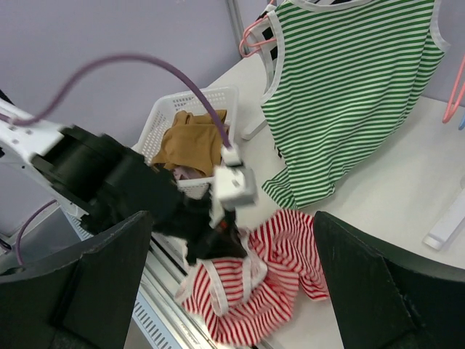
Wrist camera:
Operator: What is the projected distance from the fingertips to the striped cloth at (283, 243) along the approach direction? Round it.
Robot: 14 centimeters.
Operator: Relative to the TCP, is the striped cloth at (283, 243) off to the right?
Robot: Yep.
